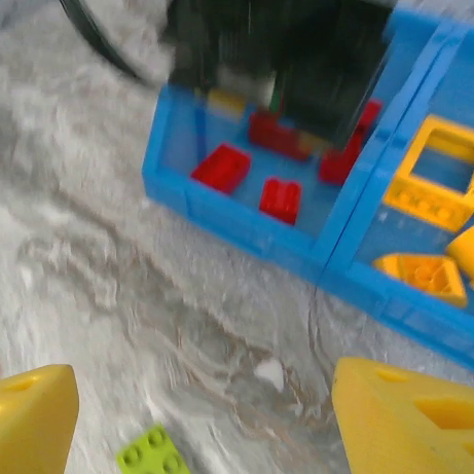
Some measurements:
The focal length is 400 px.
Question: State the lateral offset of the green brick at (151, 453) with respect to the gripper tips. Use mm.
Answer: 28 mm to the left

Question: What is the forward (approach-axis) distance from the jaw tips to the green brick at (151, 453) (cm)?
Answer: 8.1 cm

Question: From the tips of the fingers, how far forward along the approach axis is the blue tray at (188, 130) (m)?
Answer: 0.255 m

